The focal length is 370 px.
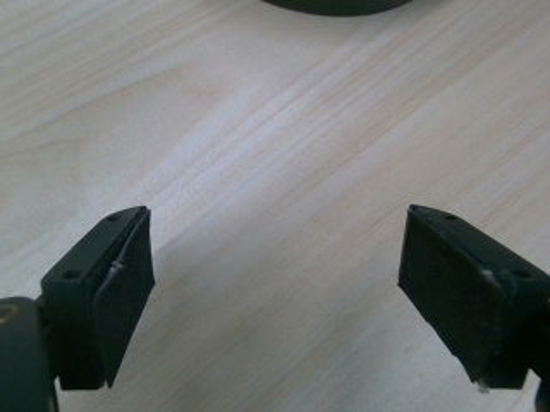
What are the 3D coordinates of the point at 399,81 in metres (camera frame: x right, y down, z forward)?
(0.051, -0.051, 0.158)

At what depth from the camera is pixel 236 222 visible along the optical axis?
0.437 feet

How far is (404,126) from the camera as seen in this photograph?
15.5cm

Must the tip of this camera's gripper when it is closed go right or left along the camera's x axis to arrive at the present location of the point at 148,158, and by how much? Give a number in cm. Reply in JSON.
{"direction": "left", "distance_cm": 4.4}

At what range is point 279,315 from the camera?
0.428ft

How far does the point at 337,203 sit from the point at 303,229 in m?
0.017

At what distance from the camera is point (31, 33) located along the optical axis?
130mm

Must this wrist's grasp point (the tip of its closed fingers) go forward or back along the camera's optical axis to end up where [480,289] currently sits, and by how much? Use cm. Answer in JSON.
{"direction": "back", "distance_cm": 4.0}

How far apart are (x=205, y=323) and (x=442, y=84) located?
0.444 feet

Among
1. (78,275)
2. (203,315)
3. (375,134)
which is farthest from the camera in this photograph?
(375,134)

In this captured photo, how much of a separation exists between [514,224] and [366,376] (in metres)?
0.085

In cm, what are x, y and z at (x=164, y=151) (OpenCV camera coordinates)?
(-4.0, -2.0, 13.2)

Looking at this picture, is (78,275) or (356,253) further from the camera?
(356,253)

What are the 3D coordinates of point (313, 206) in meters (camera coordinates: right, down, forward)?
(0.014, 0.000, 0.140)

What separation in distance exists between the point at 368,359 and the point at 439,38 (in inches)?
5.33

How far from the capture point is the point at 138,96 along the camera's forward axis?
13.4 centimetres

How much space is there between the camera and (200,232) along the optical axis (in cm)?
13.0

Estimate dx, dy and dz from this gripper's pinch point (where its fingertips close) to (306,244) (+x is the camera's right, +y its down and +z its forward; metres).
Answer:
(0.012, 0.006, 0.023)

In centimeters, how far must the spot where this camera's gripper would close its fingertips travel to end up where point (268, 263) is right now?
2.3

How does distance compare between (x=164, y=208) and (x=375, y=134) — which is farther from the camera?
(x=375, y=134)

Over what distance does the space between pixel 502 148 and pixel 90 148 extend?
6.41 inches

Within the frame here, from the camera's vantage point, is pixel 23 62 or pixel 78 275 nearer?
pixel 78 275

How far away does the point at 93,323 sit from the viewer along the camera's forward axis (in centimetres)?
6.3

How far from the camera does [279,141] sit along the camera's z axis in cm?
14.2

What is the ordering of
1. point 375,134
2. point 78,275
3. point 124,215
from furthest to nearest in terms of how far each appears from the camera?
point 375,134 → point 124,215 → point 78,275

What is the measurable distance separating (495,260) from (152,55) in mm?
128

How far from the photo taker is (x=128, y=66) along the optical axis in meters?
0.135
